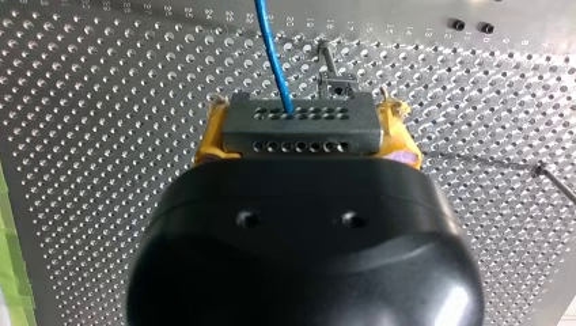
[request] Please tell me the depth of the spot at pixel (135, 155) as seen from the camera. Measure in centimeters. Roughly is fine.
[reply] around 49 centimeters
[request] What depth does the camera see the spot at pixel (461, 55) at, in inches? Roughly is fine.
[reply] around 17 inches
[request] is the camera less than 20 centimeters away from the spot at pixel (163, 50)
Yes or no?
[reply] no
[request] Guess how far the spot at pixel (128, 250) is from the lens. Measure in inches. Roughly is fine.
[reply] around 22 inches
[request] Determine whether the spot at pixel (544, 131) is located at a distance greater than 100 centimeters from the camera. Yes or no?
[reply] no
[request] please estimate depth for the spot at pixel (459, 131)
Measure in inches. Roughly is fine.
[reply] around 19 inches
